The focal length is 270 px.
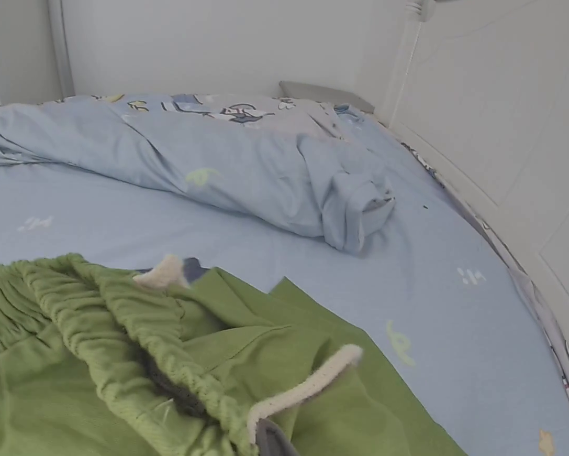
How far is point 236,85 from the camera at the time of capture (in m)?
1.370

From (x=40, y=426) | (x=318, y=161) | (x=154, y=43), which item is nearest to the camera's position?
(x=40, y=426)

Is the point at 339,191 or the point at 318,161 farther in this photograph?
the point at 318,161

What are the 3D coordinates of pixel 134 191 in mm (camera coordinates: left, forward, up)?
(214, 360, 60)

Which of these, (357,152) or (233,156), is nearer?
(233,156)

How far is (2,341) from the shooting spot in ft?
0.212

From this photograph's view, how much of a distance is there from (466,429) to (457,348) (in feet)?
0.290

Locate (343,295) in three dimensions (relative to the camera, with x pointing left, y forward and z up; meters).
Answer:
(-0.062, 0.277, -0.068)

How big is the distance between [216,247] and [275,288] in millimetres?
84

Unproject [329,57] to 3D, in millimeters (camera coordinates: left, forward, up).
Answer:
(-252, 1345, 879)

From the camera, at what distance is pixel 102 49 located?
1135 millimetres

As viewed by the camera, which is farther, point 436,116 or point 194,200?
point 436,116

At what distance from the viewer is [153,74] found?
50.10 inches

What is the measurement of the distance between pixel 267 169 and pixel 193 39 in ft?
4.315

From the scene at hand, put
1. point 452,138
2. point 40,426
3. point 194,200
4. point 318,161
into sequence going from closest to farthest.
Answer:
point 40,426
point 318,161
point 194,200
point 452,138

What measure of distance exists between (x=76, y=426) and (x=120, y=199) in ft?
1.086

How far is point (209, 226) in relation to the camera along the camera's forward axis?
1.059ft

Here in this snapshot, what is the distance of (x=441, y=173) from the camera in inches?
27.10

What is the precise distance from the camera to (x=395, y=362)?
227 mm

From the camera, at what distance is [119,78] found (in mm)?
1244

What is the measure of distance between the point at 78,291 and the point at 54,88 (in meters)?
1.704

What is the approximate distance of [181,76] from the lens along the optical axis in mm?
1304

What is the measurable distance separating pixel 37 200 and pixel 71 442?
401 millimetres
